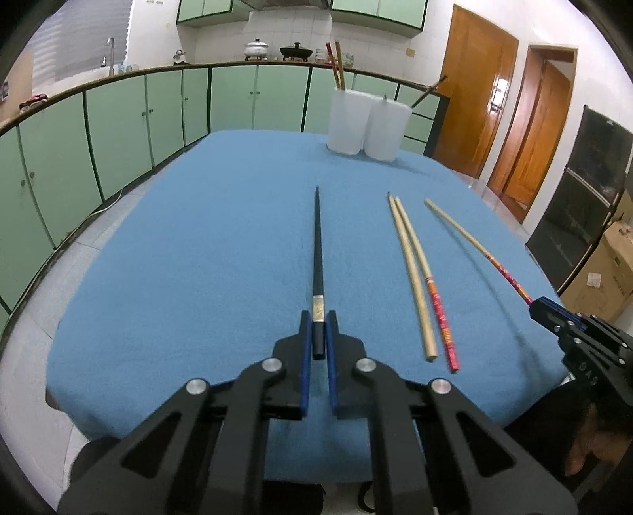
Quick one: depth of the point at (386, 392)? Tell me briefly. 2.4 inches or so.
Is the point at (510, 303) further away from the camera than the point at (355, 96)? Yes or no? No.
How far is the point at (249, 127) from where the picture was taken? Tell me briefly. 77.0 inches from the camera.
